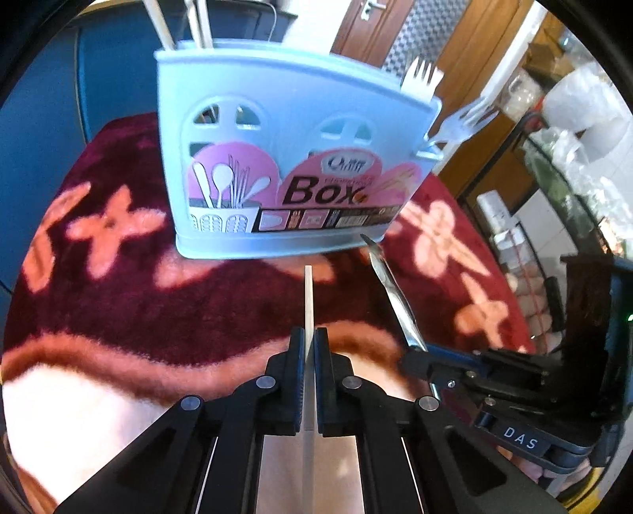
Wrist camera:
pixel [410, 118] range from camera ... 109 mm
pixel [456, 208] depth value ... 338 mm
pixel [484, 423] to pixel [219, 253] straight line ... 196 mm
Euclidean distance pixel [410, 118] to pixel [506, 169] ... 981 mm
